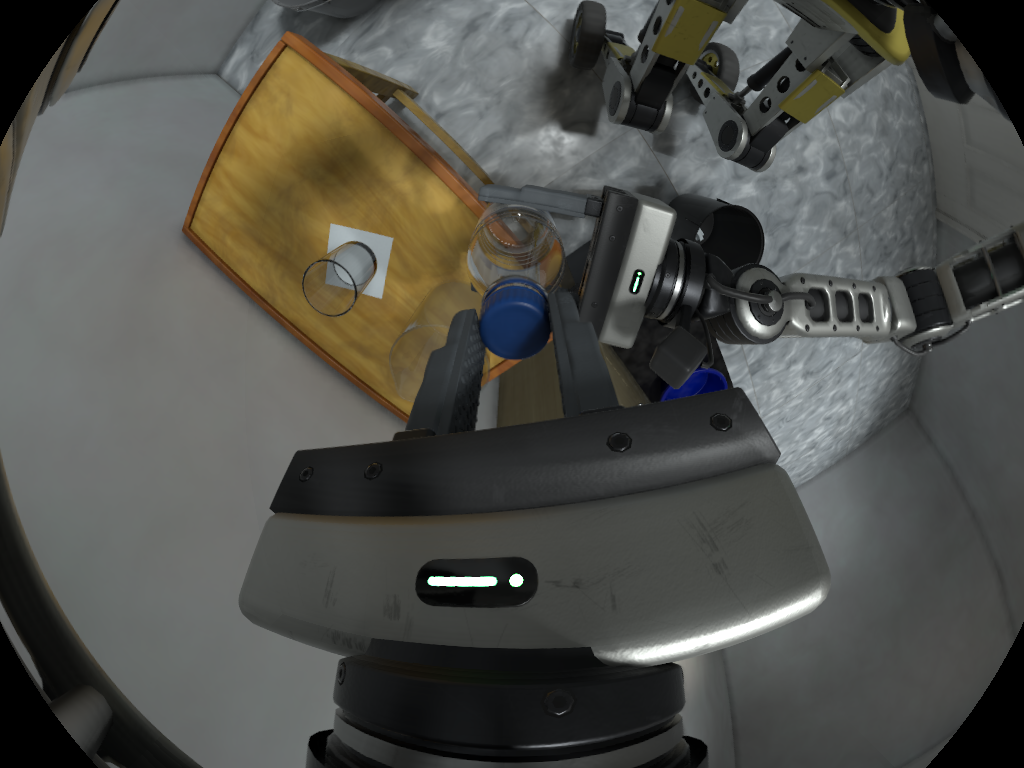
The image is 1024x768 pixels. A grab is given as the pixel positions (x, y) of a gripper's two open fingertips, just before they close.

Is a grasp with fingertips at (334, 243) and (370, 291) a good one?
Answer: Yes

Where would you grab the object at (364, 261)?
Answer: [[335, 240], [372, 292]]

